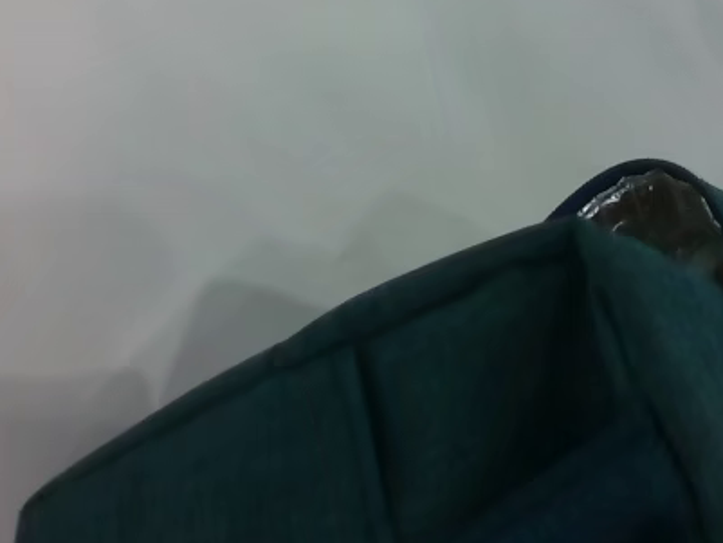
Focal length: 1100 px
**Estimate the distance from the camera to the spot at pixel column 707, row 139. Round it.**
I'd say 59 centimeters.

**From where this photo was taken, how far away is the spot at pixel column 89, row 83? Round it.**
Estimated at 36 centimeters.

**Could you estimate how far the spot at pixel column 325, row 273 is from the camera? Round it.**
It's roughly 38 centimeters from the lens.

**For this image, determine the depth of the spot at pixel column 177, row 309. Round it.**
It's about 34 centimeters away.

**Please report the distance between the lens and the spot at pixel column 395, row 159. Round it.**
Roughly 43 centimeters from the viewpoint.

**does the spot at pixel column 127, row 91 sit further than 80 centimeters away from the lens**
nope

